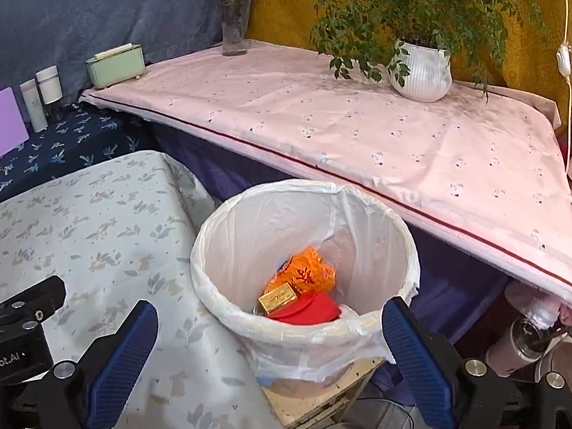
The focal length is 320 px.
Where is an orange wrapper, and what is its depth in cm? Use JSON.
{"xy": [304, 269], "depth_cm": 48.2}
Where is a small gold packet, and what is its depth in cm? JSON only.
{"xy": [282, 295], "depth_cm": 48.7}
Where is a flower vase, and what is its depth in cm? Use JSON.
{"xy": [233, 3], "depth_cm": 97.9}
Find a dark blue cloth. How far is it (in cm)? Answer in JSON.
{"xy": [89, 136], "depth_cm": 75.3}
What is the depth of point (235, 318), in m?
0.268
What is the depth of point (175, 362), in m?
0.250
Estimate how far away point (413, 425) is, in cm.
75.1
